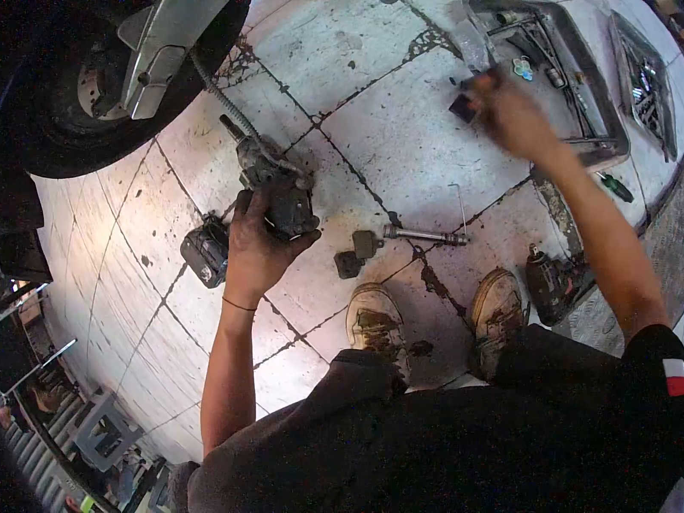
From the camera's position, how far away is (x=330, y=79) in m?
0.394

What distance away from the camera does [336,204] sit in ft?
1.502

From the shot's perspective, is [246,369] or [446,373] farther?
[446,373]

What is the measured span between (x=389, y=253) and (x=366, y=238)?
4.9 cm

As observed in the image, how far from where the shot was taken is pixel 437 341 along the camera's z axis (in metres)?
0.498

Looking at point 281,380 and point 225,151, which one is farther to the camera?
point 281,380

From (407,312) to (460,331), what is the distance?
12.6cm

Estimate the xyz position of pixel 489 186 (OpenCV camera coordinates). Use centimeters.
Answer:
(25.6, -12.7, 40.0)

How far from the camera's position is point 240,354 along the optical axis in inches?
11.19

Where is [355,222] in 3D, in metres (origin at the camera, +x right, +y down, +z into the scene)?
(0.024, -0.060, 0.460)

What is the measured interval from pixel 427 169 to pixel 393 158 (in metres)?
0.061

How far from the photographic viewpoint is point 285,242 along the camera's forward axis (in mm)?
333

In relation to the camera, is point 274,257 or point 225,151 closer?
point 274,257

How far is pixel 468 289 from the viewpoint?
1.503ft

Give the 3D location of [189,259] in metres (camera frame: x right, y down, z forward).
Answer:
(-0.300, 0.004, 0.453)

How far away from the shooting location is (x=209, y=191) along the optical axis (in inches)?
19.29

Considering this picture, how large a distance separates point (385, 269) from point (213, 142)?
1.425 ft

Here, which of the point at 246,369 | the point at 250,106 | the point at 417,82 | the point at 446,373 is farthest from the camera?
the point at 446,373

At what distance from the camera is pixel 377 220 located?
1.485ft

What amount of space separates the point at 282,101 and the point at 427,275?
16.74 inches

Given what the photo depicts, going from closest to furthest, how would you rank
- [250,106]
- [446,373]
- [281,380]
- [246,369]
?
[246,369] < [250,106] < [446,373] < [281,380]

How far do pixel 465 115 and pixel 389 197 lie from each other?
20.6 centimetres

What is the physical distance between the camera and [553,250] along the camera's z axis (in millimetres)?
400
